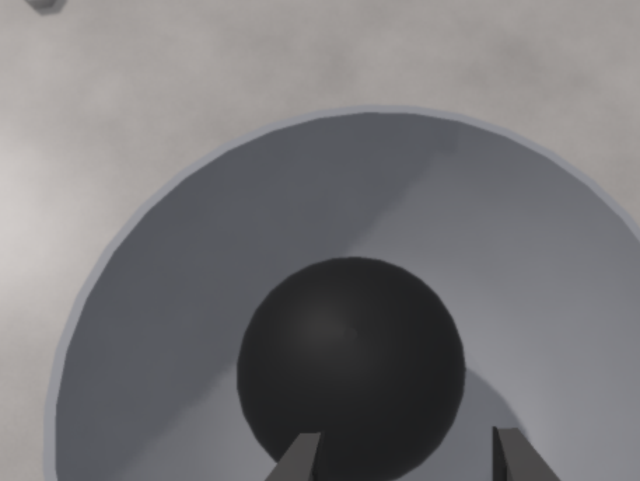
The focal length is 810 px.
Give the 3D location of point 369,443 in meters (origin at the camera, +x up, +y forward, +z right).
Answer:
(-0.052, 0.211, 0.013)

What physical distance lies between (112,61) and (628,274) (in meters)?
0.221

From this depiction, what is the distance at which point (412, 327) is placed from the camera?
0.704 ft

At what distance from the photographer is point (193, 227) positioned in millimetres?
262

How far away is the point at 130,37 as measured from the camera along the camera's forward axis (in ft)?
1.134

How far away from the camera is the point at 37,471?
27.4 centimetres

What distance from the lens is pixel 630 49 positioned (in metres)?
0.332

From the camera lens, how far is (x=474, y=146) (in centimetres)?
26.0

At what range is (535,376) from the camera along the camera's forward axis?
267 millimetres

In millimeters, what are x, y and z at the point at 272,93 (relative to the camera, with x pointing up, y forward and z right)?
(60, 331, -19)

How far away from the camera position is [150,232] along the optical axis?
0.825 ft
